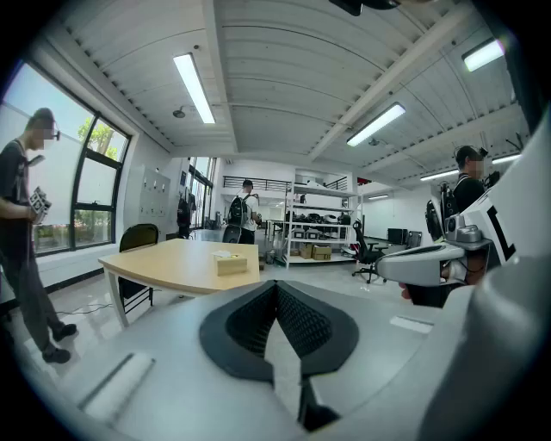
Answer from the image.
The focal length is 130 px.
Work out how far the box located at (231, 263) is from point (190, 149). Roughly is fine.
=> ~3.6 m.
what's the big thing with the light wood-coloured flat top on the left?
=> It's a table.
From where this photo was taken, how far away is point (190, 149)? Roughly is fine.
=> ~2.8 m.
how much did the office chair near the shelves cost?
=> Can't tell, nothing in the photo shows the chair's price.
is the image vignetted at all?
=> Yes, the corners go black around a round, fisheye-style view.
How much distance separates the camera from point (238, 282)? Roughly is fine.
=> ~0.5 m.
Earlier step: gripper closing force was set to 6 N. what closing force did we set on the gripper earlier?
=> 6 N
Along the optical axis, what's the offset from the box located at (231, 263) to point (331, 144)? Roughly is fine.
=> ~2.0 m.
